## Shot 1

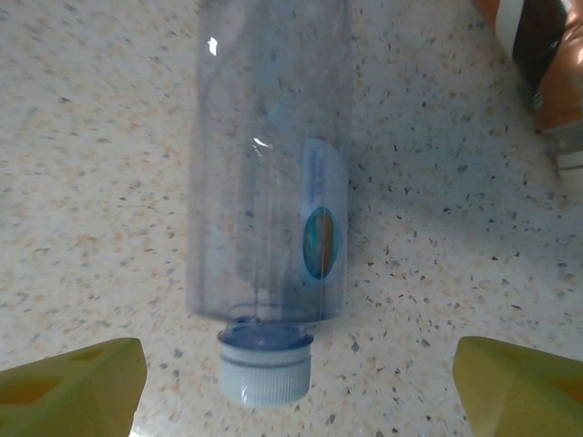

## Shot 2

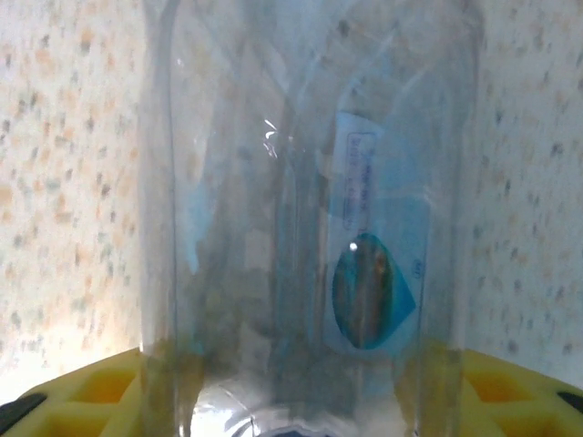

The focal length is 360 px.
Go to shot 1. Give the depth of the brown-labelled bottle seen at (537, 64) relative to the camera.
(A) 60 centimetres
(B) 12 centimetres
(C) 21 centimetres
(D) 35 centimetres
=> B
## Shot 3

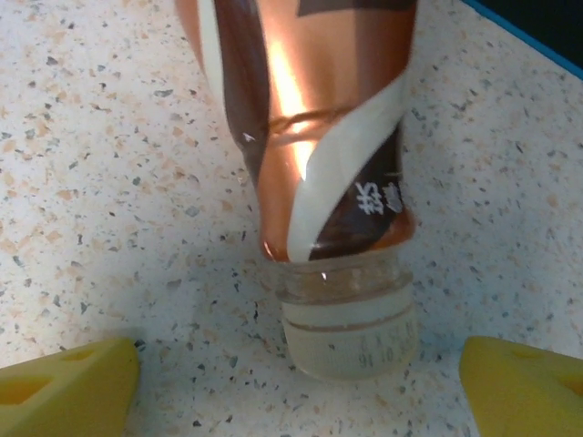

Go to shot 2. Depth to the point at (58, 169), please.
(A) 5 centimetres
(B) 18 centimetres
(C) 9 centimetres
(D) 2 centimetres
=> C
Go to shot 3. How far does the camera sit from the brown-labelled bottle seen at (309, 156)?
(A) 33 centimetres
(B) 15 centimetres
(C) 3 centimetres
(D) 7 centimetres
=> D
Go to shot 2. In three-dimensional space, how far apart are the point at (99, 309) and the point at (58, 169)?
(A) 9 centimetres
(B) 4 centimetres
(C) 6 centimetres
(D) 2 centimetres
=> B
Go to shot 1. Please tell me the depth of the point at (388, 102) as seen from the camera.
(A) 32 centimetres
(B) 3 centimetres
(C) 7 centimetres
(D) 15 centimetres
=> D
